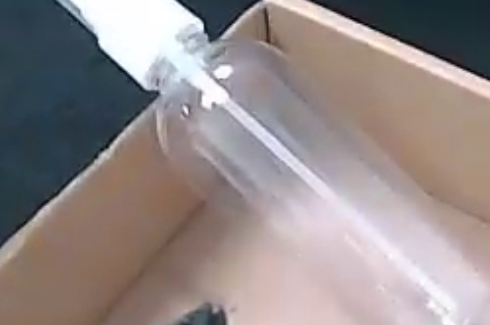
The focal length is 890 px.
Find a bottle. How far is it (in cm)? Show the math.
Location: (244, 130)
Endpoints: (204, 191), (303, 90)
Apparent size = √((303 − 204)² + (191 − 90)²) = 141 px
True size ≈ 3.6 cm
Distance from the camera = focal length × true size ÷ apparent size = 890 × 3.6 ÷ 141 = 22.7 cm
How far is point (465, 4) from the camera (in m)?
0.32
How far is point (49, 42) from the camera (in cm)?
32.2
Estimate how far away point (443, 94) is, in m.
0.24
